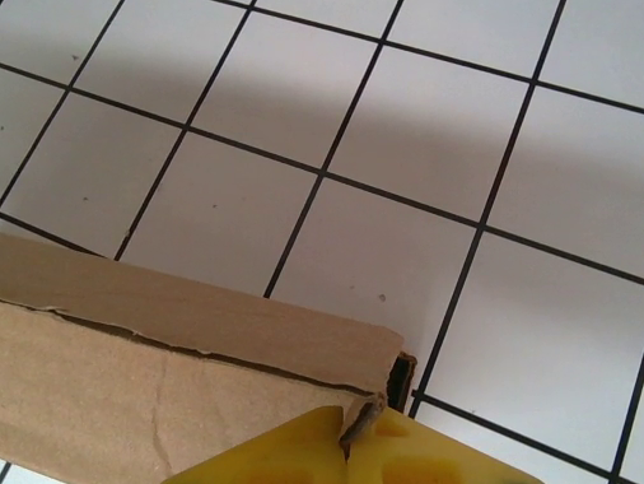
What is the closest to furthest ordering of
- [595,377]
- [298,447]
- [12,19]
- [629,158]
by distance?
[298,447] < [595,377] < [629,158] < [12,19]

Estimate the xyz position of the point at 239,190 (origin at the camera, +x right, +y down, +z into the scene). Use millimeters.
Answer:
(-51, -32, 315)

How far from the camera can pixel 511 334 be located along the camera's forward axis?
0.864 ft

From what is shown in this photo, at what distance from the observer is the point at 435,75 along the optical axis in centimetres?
31.7

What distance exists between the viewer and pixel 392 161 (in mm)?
304

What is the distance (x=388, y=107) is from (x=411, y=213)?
0.072 meters

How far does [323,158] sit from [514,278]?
0.133 metres

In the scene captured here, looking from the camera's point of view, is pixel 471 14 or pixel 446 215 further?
pixel 471 14

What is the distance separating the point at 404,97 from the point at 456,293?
128mm

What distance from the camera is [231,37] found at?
35.2 centimetres

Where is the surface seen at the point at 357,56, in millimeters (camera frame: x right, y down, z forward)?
(23, -121, 330)

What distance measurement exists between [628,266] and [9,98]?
420 millimetres

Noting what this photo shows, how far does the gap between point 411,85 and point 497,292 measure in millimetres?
140

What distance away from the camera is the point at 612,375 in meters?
0.249

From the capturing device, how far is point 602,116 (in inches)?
11.45

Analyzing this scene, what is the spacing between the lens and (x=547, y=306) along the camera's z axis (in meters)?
0.265

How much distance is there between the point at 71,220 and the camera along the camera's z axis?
1.078 ft

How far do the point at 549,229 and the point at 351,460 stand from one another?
0.244 meters

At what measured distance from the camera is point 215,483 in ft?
0.213

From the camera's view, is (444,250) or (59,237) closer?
(444,250)

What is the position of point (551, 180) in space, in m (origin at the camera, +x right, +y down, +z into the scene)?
(0.132, -0.035, 0.285)

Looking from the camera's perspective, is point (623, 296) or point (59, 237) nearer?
point (623, 296)

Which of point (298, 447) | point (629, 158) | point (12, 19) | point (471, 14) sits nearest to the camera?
point (298, 447)
